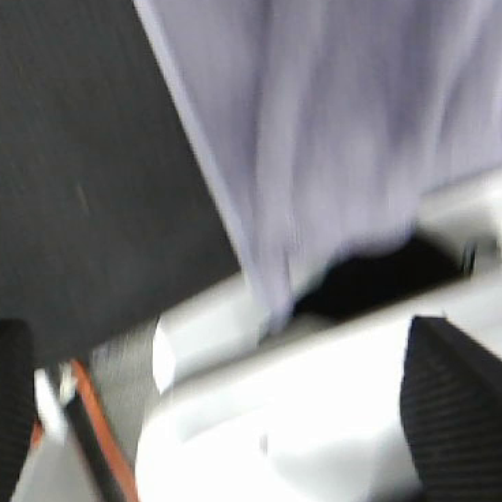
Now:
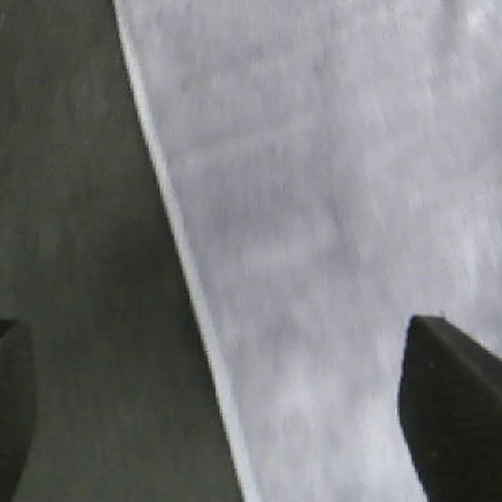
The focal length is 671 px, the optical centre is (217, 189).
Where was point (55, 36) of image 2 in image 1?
out of view
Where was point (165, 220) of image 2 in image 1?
out of view
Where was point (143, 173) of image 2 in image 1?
out of view
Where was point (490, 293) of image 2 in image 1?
out of view
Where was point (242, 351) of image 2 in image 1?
out of view
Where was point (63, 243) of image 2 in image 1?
out of view
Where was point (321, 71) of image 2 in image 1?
out of view
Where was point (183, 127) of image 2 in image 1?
out of view
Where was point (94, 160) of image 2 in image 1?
out of view
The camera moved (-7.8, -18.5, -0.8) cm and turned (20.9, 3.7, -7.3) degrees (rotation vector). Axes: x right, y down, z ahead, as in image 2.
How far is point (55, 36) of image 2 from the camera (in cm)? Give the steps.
Same point in image 1: out of view, so can't triangulate
Estimated depth: about 28.5 cm
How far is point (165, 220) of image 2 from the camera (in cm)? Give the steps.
Same point in image 1: out of view, so can't triangulate
Estimated depth: about 27.8 cm
